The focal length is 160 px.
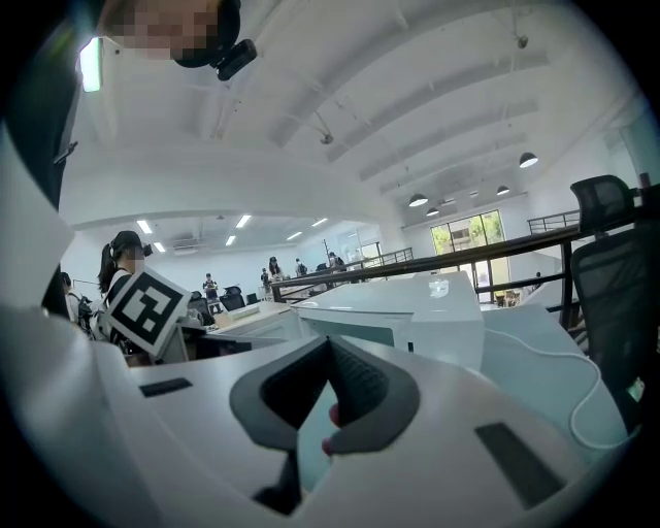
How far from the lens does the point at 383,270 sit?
1000 mm

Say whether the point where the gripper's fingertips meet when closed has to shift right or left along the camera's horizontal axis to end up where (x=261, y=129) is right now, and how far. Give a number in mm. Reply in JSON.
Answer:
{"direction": "left", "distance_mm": 1197}

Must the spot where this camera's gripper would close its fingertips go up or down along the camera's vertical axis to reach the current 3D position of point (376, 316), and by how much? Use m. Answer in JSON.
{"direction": "down", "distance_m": 0.047}

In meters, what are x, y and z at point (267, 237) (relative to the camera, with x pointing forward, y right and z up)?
(5.195, -2.176, 0.792)

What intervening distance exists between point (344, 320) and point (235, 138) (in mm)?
3241

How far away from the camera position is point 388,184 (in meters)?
4.953

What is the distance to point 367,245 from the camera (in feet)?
16.467

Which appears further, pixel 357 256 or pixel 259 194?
pixel 357 256

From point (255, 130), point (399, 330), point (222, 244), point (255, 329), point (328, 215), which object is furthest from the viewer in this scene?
point (222, 244)

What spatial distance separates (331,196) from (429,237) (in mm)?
3736

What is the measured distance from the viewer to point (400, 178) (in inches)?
183.04

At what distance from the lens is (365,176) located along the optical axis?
4455mm

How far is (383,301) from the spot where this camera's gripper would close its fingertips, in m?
0.242

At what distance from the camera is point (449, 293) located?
0.827 ft

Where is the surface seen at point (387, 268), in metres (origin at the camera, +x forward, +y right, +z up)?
(0.982, 0.373, -0.054)

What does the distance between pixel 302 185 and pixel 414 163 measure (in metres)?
3.437

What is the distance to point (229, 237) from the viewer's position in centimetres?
478.2

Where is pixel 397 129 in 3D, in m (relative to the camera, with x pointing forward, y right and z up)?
(2.773, 1.536, 2.986)

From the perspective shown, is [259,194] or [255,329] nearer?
[255,329]

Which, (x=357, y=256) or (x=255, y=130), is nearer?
(x=255, y=130)

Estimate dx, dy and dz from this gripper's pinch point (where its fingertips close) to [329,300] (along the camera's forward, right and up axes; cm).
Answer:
(32.1, 0.5, -5.9)

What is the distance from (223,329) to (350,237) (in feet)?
16.511

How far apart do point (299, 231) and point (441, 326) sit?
536.7 cm

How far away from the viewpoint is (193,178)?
1696 mm

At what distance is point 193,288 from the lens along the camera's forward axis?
3956mm

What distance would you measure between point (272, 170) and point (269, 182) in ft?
0.943

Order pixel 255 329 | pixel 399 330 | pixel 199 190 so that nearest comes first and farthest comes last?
pixel 399 330 < pixel 255 329 < pixel 199 190
